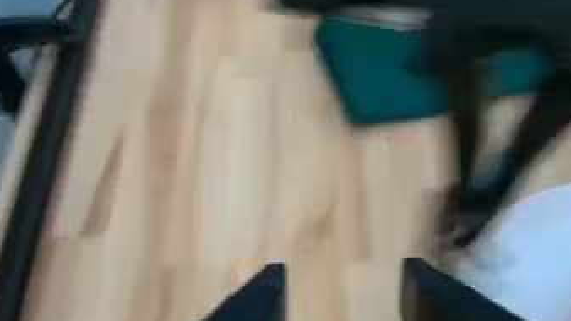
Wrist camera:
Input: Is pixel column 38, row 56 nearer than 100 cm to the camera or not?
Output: Yes
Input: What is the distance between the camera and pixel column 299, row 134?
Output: Approx. 46.5 cm
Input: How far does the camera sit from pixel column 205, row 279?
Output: Approx. 39.1 cm
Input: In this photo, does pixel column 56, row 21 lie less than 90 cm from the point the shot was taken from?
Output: Yes
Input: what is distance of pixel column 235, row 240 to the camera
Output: Approx. 40.9 cm
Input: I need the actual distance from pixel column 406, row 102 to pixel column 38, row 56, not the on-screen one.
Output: Approx. 33.3 cm
